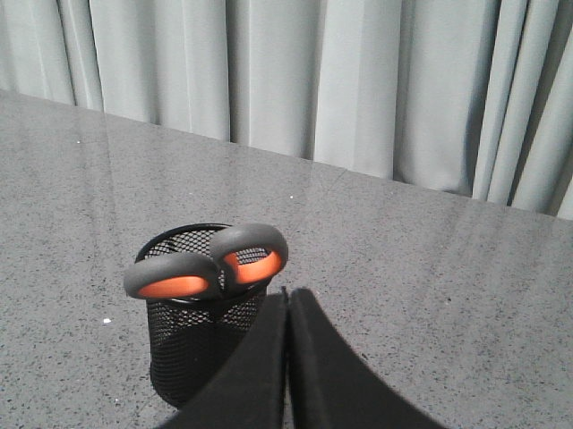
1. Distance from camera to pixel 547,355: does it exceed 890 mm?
Nope.
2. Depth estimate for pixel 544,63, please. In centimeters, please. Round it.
58 cm.
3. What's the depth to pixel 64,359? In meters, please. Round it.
0.33 m.
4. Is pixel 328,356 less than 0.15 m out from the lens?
Yep.
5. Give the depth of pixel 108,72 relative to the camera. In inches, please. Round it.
32 in.
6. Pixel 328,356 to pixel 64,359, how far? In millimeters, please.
312 mm.
